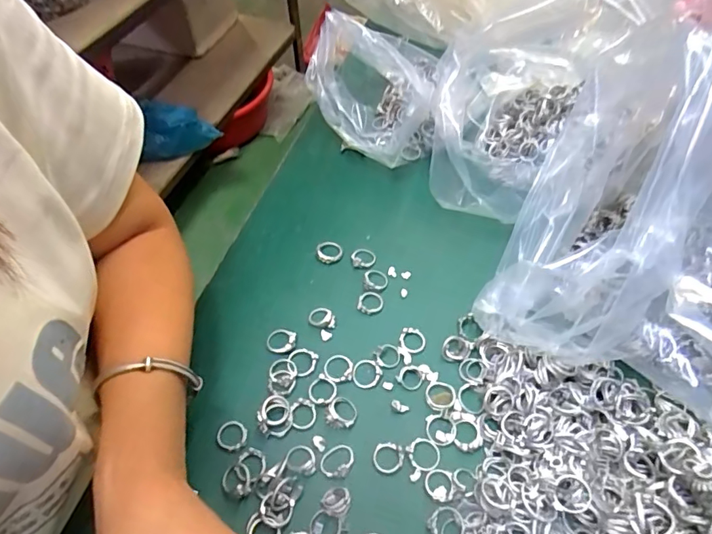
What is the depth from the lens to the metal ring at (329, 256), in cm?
43.0
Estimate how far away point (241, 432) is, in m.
0.331
